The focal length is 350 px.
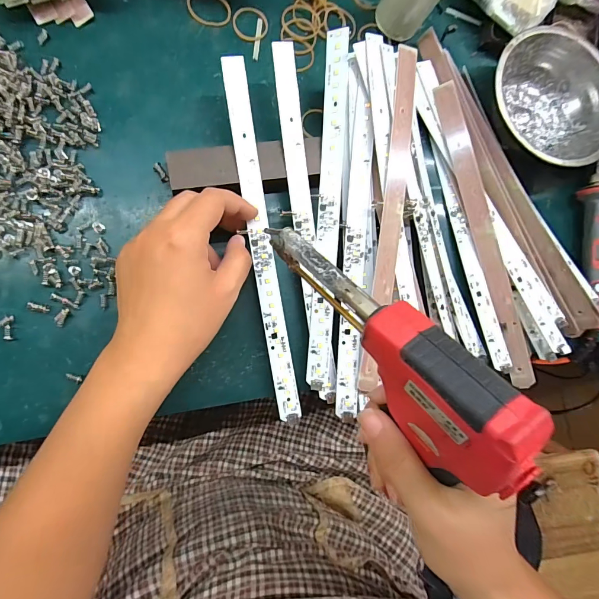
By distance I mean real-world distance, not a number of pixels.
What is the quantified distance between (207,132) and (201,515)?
13.42 inches

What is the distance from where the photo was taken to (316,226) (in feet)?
0.959

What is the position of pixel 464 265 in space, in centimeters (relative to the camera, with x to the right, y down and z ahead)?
(14.6, -3.2, 34.2)

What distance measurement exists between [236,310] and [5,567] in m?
0.205

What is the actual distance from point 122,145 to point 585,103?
0.433 metres

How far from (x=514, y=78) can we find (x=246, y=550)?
1.637 feet

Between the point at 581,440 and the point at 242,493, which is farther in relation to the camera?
the point at 581,440

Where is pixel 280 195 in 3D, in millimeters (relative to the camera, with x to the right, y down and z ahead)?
(-19, -90, 302)

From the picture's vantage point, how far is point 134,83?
0.892 feet

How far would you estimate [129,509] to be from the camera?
33.8 centimetres

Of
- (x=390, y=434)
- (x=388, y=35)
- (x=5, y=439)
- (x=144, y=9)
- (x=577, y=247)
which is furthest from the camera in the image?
(x=577, y=247)

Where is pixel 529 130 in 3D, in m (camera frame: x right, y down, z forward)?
(0.216, -0.163, 0.367)

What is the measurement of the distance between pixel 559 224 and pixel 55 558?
0.500 m

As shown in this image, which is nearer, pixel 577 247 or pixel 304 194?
pixel 304 194

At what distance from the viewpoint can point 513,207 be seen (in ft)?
1.142

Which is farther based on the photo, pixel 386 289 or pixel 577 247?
pixel 577 247

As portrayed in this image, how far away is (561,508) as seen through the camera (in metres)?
0.631

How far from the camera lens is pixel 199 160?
0.265 meters

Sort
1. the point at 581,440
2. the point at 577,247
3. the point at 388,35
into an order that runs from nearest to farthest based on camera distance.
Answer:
the point at 388,35
the point at 577,247
the point at 581,440

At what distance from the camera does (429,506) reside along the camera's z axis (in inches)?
7.41

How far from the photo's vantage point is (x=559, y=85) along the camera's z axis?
382 millimetres

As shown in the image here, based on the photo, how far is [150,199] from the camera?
271mm

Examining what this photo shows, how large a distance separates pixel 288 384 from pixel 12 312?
213 mm
